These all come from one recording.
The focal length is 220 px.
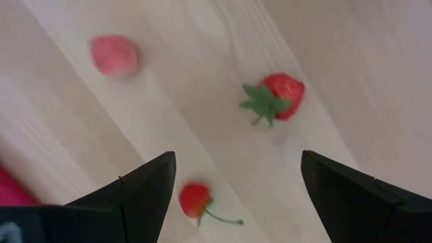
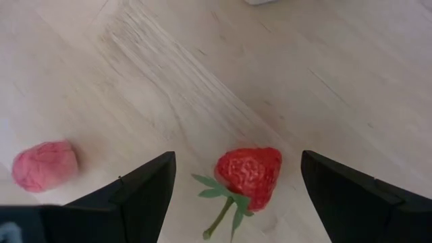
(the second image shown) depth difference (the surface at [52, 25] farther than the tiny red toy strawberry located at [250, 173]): 4.1 centimeters
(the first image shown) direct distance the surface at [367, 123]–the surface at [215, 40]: 13.2 centimeters
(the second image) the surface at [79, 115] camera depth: 14.0 centimeters
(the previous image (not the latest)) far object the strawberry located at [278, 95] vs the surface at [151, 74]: The surface at [151, 74]
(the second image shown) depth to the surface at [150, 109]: 13.3 centimeters
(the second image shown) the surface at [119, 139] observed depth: 13.7 centimeters
